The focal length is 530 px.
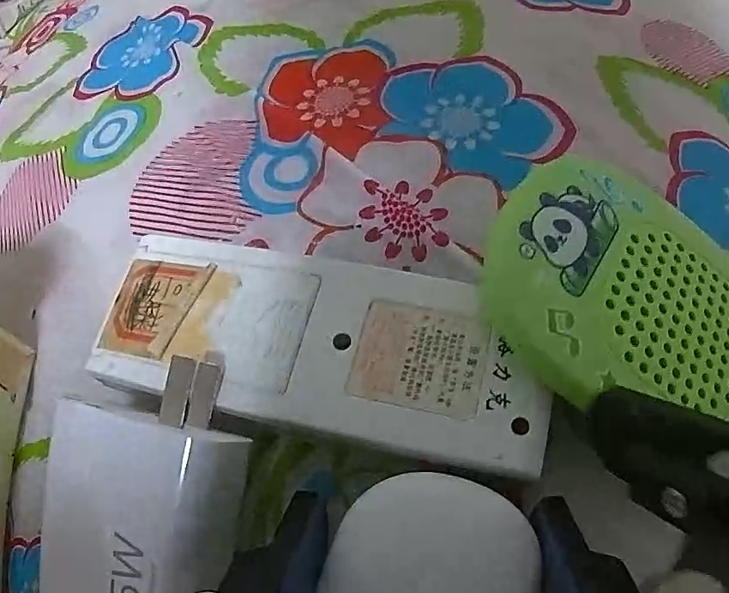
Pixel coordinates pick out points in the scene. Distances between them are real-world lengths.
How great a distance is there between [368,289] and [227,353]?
38 mm

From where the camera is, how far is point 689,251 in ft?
0.41

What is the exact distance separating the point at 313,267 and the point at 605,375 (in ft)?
0.25

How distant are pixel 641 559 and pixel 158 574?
0.376 ft

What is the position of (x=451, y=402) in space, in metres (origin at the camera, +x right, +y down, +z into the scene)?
(0.019, 0.023, 0.114)

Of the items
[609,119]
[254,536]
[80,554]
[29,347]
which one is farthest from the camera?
[609,119]

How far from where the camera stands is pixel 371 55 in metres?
0.21

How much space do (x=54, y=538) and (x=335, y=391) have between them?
0.254 feet

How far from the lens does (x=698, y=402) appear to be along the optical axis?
10.6 centimetres

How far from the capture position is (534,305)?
0.352 ft

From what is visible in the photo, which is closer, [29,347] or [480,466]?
[480,466]

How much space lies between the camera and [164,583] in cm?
9.2

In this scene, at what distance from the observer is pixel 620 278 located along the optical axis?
0.12m

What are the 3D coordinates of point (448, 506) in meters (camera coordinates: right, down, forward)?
(0.017, 0.043, 0.100)

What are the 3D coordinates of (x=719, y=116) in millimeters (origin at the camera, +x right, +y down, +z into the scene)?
(145, -82, 177)

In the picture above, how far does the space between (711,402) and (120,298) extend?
0.16m

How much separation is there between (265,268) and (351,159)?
0.202 ft

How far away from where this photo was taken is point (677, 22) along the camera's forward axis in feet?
0.70

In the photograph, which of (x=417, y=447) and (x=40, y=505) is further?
(x=40, y=505)

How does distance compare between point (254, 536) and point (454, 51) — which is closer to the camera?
point (254, 536)

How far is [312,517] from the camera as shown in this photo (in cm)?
10.1

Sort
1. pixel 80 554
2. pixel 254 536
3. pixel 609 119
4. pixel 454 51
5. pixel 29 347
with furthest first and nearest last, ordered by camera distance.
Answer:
pixel 454 51
pixel 609 119
pixel 29 347
pixel 254 536
pixel 80 554

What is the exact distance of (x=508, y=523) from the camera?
9.7 centimetres
